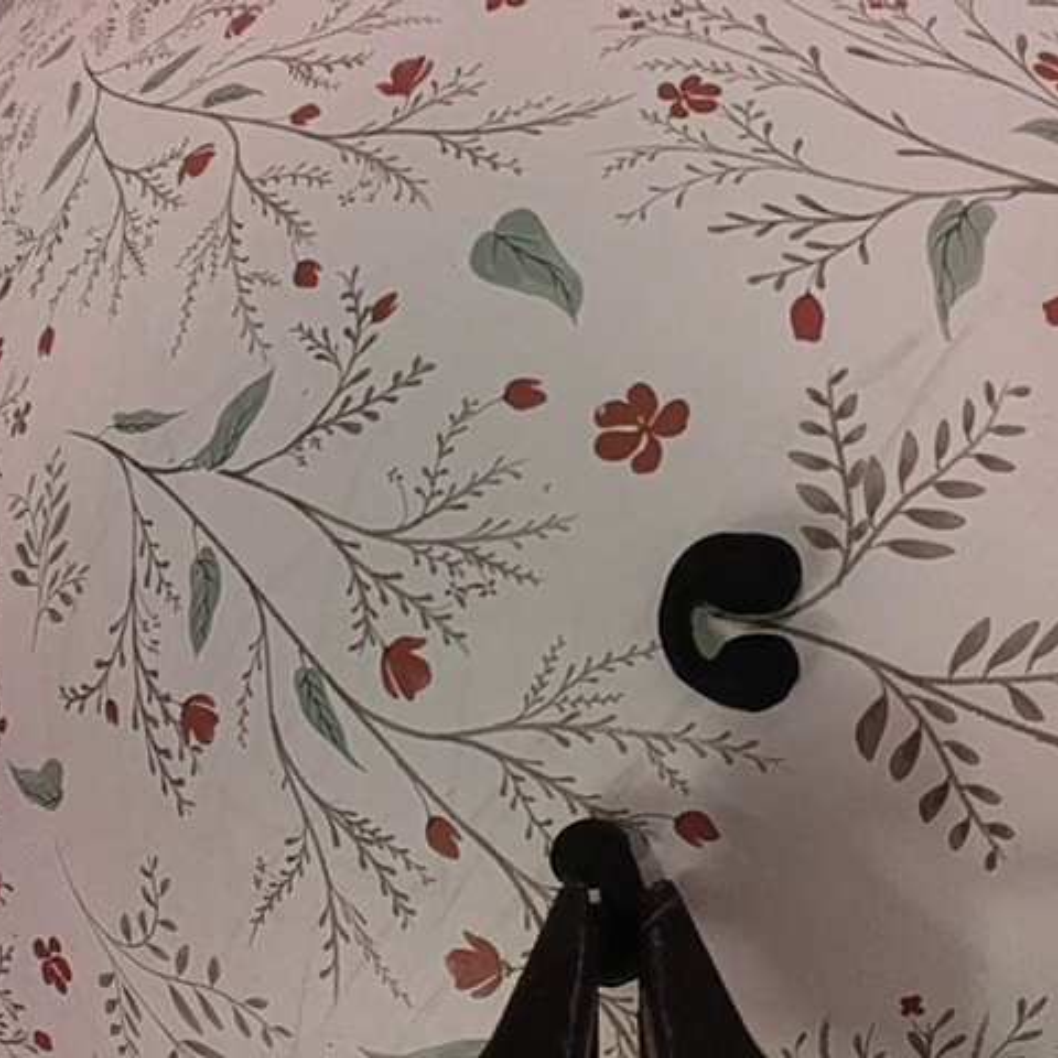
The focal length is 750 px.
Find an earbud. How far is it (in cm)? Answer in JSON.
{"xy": [746, 574], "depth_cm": 11.2}
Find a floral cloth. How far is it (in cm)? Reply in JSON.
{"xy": [349, 340], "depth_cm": 15.3}
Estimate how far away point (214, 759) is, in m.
0.137
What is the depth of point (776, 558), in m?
0.111
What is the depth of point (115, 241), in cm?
19.1
